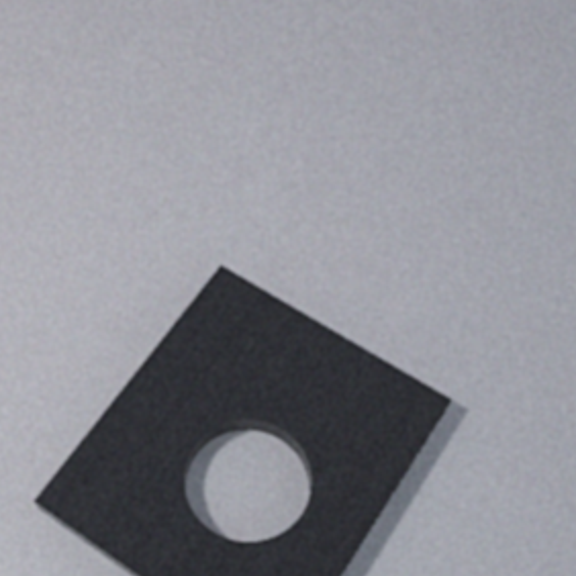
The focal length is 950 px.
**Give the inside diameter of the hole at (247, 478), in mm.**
45

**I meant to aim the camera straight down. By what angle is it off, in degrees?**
30

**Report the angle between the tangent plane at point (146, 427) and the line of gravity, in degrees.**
90

